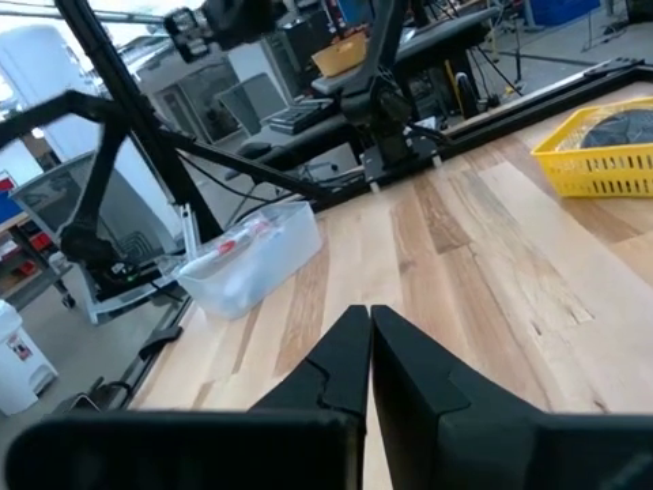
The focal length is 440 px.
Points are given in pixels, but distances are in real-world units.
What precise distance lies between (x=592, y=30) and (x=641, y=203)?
183.07 inches

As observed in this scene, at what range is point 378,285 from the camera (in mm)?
468

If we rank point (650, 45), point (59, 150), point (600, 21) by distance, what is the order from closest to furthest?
point (650, 45), point (59, 150), point (600, 21)

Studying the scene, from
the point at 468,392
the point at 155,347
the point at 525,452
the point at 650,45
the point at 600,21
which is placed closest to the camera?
the point at 525,452

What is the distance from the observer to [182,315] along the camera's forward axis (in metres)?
0.626

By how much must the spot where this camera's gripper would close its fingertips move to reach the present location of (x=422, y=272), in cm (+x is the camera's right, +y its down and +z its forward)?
(8.7, 0.9, 34.0)

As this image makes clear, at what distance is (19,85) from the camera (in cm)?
336.6

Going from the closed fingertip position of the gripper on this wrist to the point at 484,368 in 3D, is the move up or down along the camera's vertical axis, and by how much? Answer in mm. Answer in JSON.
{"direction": "down", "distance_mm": 67}

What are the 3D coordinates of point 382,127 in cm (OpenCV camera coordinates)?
(9.1, -18.9, 70.9)

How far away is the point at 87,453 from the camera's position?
0.112 feet

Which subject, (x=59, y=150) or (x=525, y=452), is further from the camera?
(x=59, y=150)

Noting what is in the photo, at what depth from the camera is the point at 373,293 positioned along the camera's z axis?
456 mm

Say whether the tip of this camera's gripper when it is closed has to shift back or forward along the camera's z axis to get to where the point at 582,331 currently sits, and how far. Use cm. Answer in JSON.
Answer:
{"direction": "forward", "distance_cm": 18.8}

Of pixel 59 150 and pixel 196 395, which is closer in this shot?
pixel 196 395

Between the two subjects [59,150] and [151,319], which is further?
[59,150]

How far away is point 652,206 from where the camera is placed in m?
0.379

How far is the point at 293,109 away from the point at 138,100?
0.749 m

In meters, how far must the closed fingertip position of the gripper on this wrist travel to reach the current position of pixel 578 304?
0.274

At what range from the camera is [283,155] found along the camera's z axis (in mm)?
1107

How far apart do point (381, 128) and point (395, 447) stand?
0.673 metres

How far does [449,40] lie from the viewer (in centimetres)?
113.5

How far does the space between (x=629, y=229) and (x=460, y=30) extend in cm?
93.2

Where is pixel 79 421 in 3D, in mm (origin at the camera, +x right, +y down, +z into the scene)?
(-19, 13, 33)

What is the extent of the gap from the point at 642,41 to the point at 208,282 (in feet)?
13.309

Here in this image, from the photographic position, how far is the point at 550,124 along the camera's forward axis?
64.7cm

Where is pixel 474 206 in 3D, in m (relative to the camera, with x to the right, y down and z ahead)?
(0.177, -0.046, 0.529)
